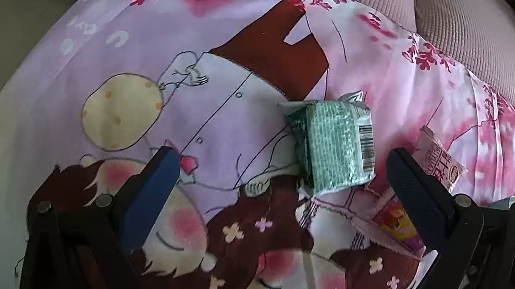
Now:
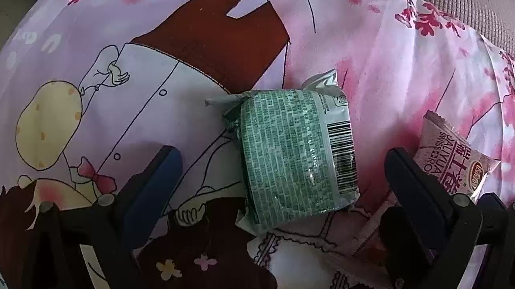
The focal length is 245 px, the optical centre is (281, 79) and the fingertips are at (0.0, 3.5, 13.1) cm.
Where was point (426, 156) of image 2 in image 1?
[422, 155]
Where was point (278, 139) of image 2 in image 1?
[329, 132]
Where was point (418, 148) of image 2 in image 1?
[415, 150]
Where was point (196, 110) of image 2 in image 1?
[265, 110]
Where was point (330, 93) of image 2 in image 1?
[359, 106]
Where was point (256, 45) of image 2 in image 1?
[306, 67]
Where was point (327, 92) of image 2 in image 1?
[357, 105]
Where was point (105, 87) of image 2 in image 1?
[185, 85]
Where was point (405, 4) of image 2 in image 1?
[410, 43]
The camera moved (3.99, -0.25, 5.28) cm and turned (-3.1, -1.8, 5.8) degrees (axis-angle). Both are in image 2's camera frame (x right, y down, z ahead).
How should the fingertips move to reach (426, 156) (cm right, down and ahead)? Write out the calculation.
Same point in image 1: (422, 155)
Lens distortion: large, but it mostly cancels out here
Without the rotation = (422, 155) rotated by (3.1, 1.8, -5.8) degrees = (437, 127)
Parallax in y = 127 - 156 = -29 px
Pixels from centre = 127 - 79 = 48 px
Depth = (focal length * move down - pixels from centre * move ahead) / parallax = (245 * (-0.25) - 48 * 5.28) / (-29) = (-61.25 - 253.44) / (-29) = -314.69 / (-29) = 10.9 cm
Right of the camera ≈ 7.8 cm
Down from the camera ≈ 4.1 cm
From the fingertips = (right, down, depth) - fingertips = (7.8, 4.1, 10.9) - (0.0, 3.5, 13.1) = (7.8, 0.6, -2.2) cm
If I closed now, would that point be between the fingertips? no
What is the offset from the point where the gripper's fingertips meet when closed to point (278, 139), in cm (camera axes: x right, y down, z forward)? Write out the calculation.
Same point in image 1: (329, 132)
Lens distortion: small
Without the rotation = (329, 132) rotated by (3.1, 1.8, -5.8) degrees = (341, 113)
Parallax in x = 341 - 278 = 63 px
Pixels from centre = 341 - 281 = 60 px
Depth = (focal length * move right - pixels from centre * move ahead) / parallax = (245 * 3.99 - 60 * 5.28) / 63 = (977.55 - 316.8) / 63 = 660.75 / 63 = 10.5 cm
Right of the camera = (x - centre x) * depth / focal length = (278 - 281) * 10.5 / 245 = -0.1 cm
Down from the camera = (y - centre y) * depth / focal length = (139 - 79) * 10.5 / 245 = 2.6 cm
From the fingertips = (right, down, depth) - fingertips = (-0.1, 2.6, 10.5) - (0.0, 3.5, 13.1) = (-0.1, -0.9, -2.6) cm
If I closed now, would that point be between the fingertips? maybe
